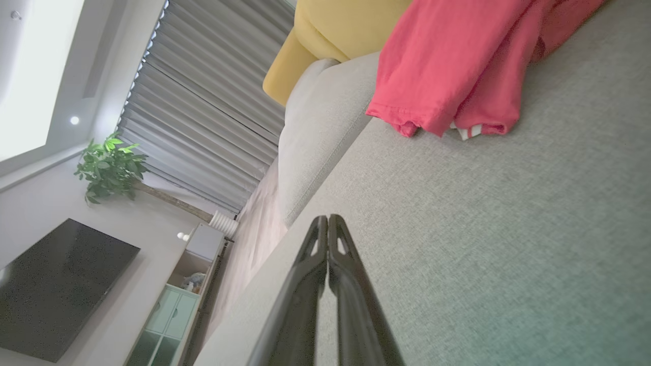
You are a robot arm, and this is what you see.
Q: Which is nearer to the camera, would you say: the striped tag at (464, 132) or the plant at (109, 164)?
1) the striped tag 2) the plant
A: 1) the striped tag
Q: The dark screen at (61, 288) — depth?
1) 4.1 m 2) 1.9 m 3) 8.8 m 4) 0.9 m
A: 2) 1.9 m
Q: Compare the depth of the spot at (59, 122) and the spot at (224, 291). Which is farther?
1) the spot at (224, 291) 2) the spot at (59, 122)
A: 2) the spot at (59, 122)
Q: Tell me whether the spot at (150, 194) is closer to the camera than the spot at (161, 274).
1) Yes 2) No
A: 2) No
